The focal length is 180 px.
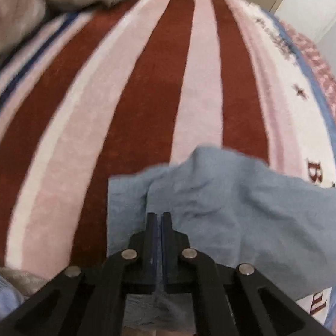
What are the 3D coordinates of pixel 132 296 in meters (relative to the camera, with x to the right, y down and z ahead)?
(-0.031, 0.117, 0.135)

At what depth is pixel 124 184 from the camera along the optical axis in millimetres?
165

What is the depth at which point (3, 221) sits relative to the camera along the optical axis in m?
0.133

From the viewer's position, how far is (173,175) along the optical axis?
175 mm

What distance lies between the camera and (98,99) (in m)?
0.211

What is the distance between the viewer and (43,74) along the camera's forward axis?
0.215m

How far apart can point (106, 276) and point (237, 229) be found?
14.7 cm

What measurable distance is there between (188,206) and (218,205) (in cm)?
3.1

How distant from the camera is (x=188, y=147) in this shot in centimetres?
20.6

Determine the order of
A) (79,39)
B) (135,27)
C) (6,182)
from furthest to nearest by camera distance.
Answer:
(135,27), (79,39), (6,182)

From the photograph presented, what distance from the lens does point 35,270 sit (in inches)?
4.88

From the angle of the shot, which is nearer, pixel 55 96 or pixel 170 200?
pixel 170 200

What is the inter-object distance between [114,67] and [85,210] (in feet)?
0.670

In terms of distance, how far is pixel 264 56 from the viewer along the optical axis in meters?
0.336

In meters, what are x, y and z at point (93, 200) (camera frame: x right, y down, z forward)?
(-0.072, 0.032, 0.166)

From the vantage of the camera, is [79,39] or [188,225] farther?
[79,39]

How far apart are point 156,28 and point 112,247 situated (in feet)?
1.259
